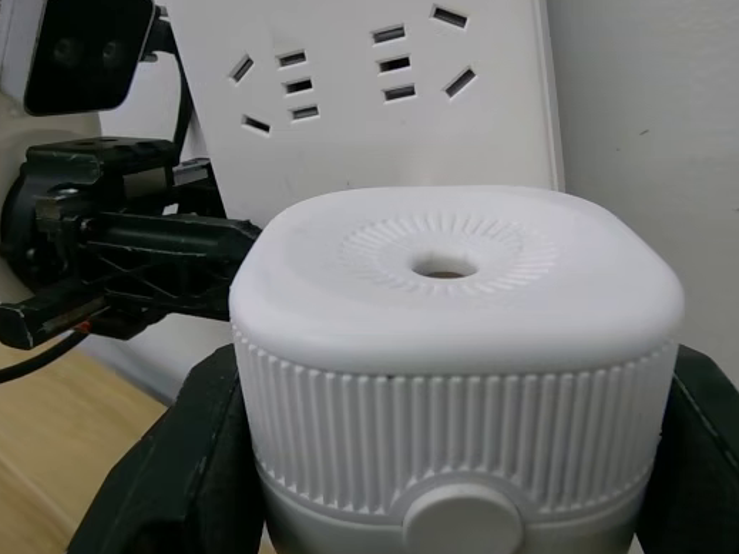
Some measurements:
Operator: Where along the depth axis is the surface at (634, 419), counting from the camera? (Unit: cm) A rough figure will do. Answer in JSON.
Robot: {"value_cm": 6}
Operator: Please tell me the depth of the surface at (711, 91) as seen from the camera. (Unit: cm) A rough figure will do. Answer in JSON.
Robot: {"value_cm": 15}
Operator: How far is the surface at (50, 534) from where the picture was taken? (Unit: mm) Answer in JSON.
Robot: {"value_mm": 366}
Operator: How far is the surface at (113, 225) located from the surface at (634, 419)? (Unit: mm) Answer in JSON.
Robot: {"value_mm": 139}
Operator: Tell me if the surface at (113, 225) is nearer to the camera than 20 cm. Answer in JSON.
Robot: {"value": true}
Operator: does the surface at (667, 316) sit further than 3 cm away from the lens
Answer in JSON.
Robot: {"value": true}
